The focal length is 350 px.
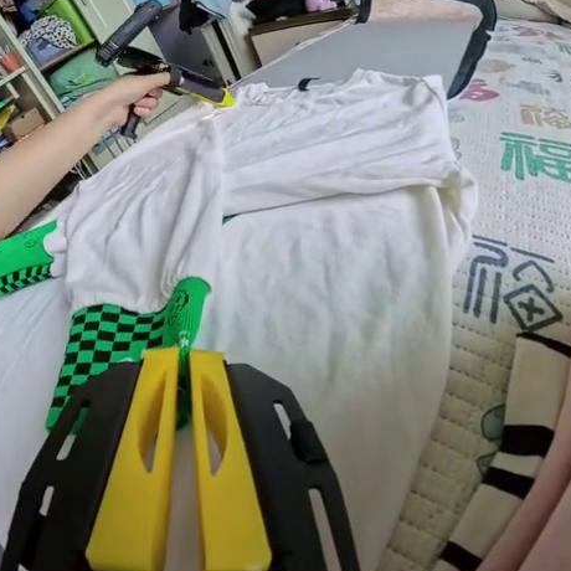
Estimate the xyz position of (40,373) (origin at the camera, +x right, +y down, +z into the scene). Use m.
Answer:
(-0.196, 0.064, 0.228)

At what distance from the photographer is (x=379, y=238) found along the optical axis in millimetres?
248

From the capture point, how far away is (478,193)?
0.29m

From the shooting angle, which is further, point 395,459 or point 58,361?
point 58,361

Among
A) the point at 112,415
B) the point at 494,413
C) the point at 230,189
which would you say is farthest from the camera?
the point at 230,189

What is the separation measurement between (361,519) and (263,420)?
3.73 inches

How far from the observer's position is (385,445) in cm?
15.5

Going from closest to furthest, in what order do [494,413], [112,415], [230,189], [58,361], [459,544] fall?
[112,415] → [459,544] → [494,413] → [58,361] → [230,189]

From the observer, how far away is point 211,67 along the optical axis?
258.6cm

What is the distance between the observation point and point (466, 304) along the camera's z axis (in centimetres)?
21.2

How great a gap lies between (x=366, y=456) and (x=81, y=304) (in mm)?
230

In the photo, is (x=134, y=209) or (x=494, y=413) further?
(x=134, y=209)

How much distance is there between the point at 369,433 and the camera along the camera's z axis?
160 millimetres

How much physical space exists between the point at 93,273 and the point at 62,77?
2.35 meters

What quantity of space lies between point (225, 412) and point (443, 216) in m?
0.23

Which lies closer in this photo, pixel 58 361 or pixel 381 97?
pixel 58 361

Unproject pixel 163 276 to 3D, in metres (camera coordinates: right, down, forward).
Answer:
(-0.091, -0.009, 0.254)

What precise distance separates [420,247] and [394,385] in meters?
0.10

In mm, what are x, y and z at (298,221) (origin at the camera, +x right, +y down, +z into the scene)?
(11, -50, 282)

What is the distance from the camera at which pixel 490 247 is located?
24.1 cm

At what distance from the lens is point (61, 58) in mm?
1720

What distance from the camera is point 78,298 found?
0.25m

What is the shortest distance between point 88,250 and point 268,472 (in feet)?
1.01
